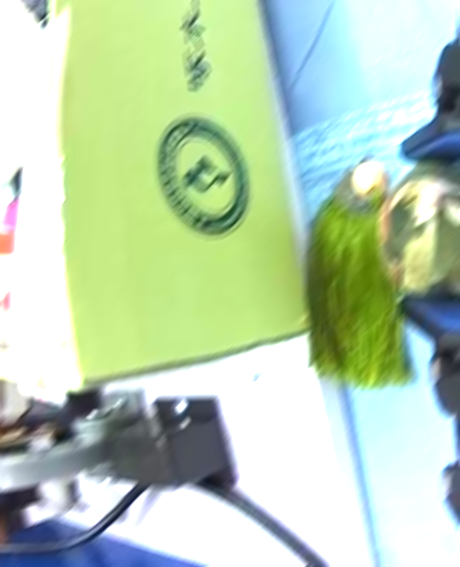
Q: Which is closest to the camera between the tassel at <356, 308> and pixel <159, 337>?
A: Pixel <159, 337>.
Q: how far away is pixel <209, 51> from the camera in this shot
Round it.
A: 0.16 meters.
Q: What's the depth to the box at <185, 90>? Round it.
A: 0.15 meters.
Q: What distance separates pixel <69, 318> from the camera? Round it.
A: 0.11 meters.
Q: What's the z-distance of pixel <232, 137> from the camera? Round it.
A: 0.16 meters.
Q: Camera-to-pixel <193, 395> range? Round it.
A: 0.22 meters.
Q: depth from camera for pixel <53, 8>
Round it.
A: 0.12 meters.
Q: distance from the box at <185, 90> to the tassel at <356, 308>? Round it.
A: 0.09 meters.
